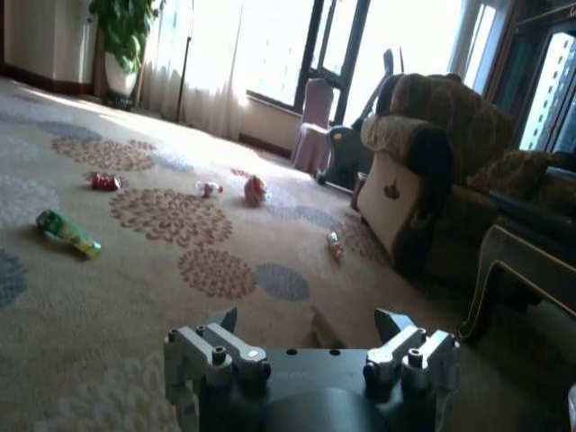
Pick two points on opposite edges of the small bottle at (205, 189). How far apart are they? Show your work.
Real span ≈ 16.8 cm
Edges: (196, 189), (222, 189)
Span in pixels = 222 − 196 = 26 px
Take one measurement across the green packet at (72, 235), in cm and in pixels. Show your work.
Real span ≈ 25.0 cm
Edges: (38, 215), (100, 251)
Span in pixels = √((100 − 38)² + (251 − 215)²) = 72 px
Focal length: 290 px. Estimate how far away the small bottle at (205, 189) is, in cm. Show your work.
Depth = focal length × real span / span in pixels = 290 × 16.8 / 26 = 187.4 cm
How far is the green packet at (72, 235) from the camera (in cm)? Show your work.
Depth = focal length × real span / span in pixels = 290 × 25.0 / 72 = 100.7 cm
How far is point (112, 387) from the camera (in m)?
0.621
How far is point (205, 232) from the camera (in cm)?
137.4
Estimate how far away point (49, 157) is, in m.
1.533
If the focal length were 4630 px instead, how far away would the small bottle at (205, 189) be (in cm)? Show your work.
Depth = focal length × real span / span in pixels = 4630 × 16.8 / 26 = 2991.7 cm
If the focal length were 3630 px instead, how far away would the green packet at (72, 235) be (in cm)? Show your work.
Depth = focal length × real span / span in pixels = 3630 × 25.0 / 72 = 1260.4 cm
